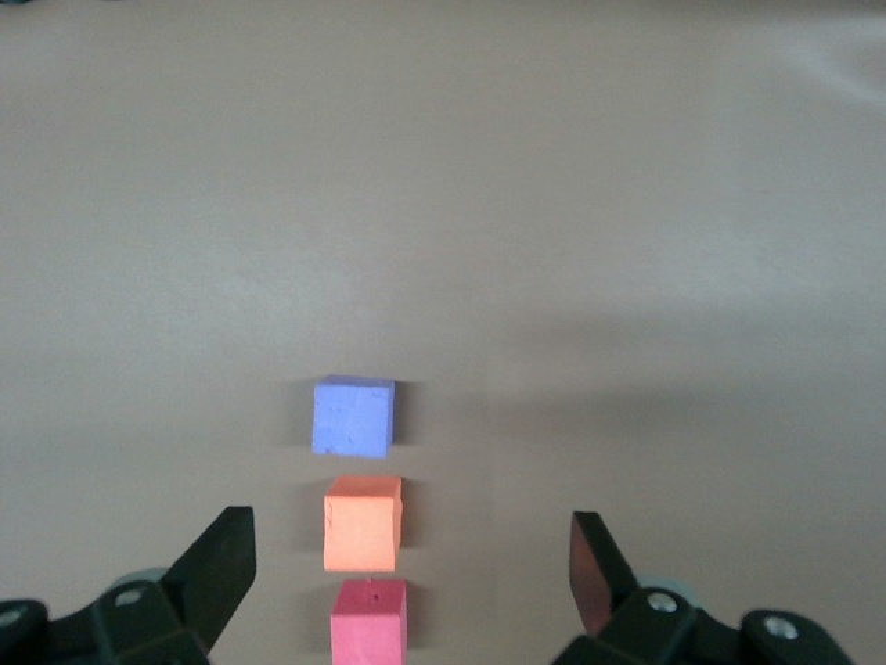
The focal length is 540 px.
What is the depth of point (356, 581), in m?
0.510
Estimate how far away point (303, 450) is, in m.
0.504
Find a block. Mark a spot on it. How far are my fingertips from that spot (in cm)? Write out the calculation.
Where the fingertips would meet: at (413, 541), depth ≈ 16.4 cm
Block: at (362, 504), depth ≈ 44.7 cm
Ahead = object depth − fingertip depth = 44.7 − 16.4 = 28.3 cm
Right of the fingertips ≈ -6.1 cm
Down from the fingertips ≈ 7.6 cm
Straight-line distance = √(ahead² + right² + down²) = √(28.3² + (-6.1)² + 7.6²) = 29.9 cm
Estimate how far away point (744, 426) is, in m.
0.505
